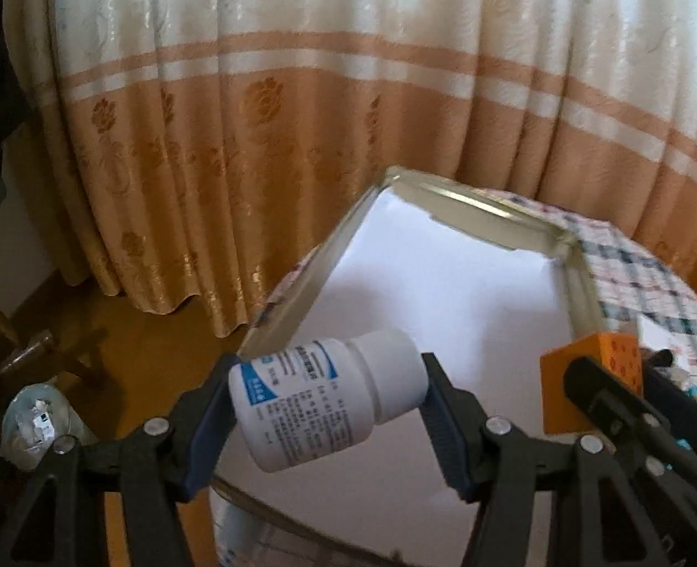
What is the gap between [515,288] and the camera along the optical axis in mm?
266

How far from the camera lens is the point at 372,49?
1.186ft

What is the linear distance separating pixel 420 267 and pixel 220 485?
0.692ft

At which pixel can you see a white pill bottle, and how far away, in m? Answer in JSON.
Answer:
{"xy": [320, 399], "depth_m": 0.085}

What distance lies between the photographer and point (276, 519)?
0.09 m

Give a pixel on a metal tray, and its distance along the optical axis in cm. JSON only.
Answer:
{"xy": [469, 211], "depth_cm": 30.2}

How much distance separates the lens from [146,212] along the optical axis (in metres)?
0.69

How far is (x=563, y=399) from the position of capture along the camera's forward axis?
4.57 inches

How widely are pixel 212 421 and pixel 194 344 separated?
88.7 centimetres

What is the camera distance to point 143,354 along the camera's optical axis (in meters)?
0.82

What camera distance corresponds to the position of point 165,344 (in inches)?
33.59

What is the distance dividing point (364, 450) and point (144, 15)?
29.80 inches

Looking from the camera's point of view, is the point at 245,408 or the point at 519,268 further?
the point at 519,268

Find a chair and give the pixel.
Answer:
(5, 338)

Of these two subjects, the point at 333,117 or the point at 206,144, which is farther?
the point at 206,144

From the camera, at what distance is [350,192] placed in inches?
19.64

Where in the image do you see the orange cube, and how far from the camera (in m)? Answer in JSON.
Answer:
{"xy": [562, 401], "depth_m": 0.117}

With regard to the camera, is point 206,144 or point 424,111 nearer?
point 424,111

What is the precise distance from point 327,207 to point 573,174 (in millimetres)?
432

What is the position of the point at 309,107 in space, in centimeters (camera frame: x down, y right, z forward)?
(-29.6, -6.2, 51.2)

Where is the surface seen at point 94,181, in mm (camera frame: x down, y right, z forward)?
(-239, -599, 611)
